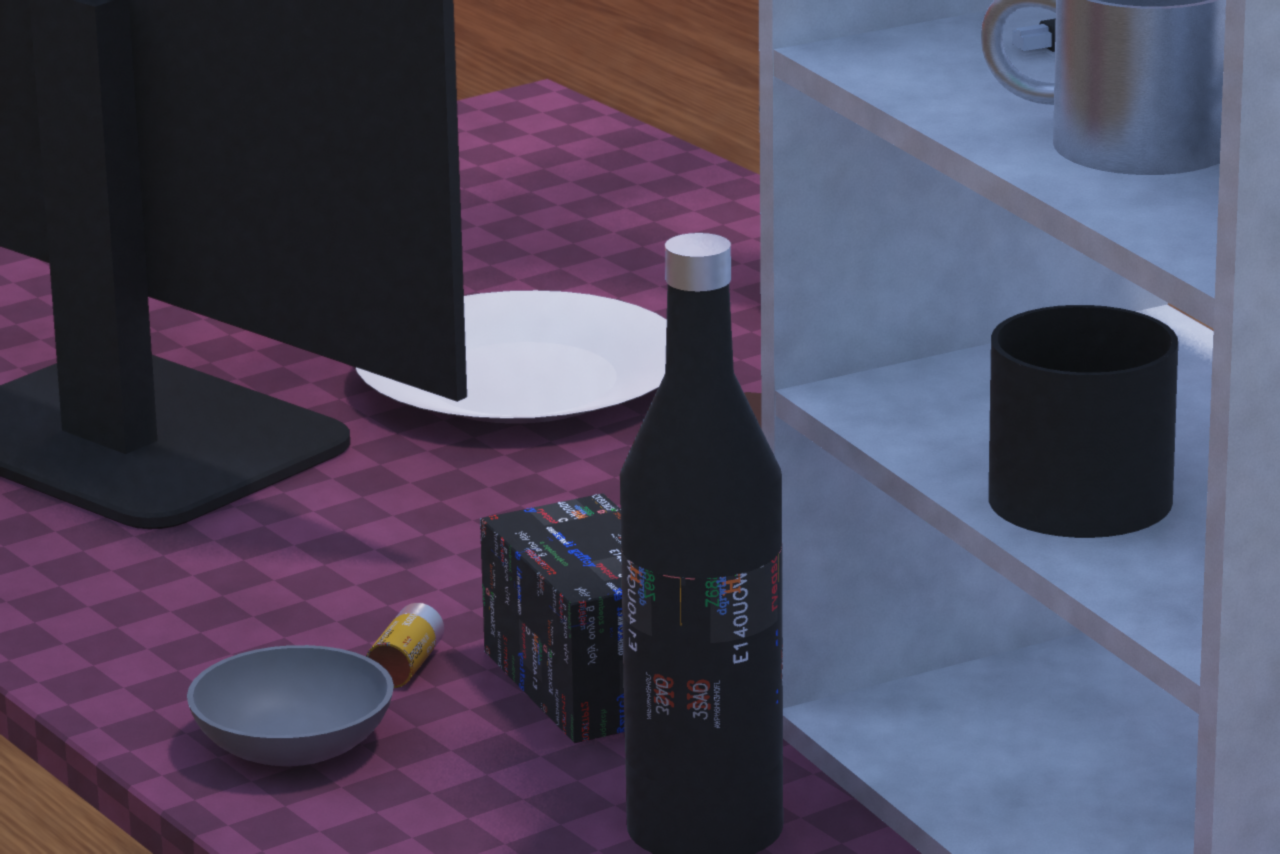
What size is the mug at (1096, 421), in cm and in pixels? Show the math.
Real size: about 8.3 cm
Endpoints: (990, 418), (1175, 424)
Size in the image = sqrt((1175 - 990)^2 + (424 - 418)^2) = 185 px
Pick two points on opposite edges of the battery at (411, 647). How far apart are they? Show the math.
Real size: about 2.5 cm
Endpoints: (387, 627), (425, 658)
Size in the image = sqrt((425 - 387)^2 + (658 - 627)^2) = 49 px
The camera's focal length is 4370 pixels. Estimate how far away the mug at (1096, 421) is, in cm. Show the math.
Depth = focal length * real size / size in the image = 4370 * 8.3 / 185 = 196.1 cm
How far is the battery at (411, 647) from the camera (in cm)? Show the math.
Depth = focal length * real size / size in the image = 4370 * 2.5 / 49 = 223.0 cm
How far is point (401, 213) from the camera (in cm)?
233.7
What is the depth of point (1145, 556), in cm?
195.0
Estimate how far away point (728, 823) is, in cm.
207.8
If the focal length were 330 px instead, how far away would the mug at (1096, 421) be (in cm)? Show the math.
Depth = focal length * real size / size in the image = 330 * 8.3 / 185 = 14.8 cm
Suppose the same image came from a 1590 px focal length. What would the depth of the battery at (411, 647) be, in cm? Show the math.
Depth = focal length * real size / size in the image = 1590 * 2.5 / 49 = 81.1 cm
